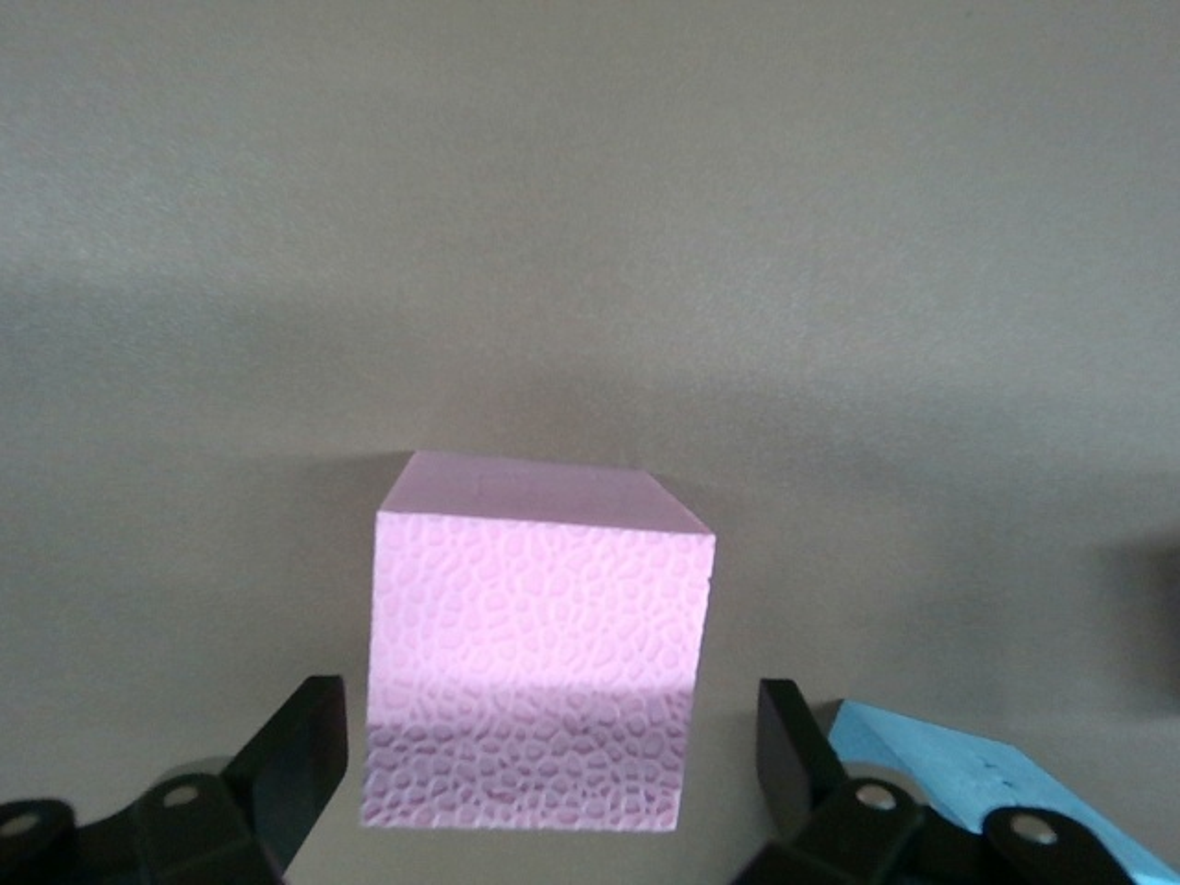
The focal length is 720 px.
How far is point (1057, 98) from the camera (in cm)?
18.7
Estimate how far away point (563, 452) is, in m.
0.185
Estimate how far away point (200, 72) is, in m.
0.161
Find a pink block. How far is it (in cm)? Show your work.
Pixel: (539, 646)
Endpoints: (371, 639), (699, 655)
Span in the image = sqrt((699 - 371)^2 + (655 - 639)^2) = 328 px
Actual span ≈ 5.4 cm
Distance from the camera = focal length * actual span / span in the image = 720 * 5.4 / 328 = 11.9 cm
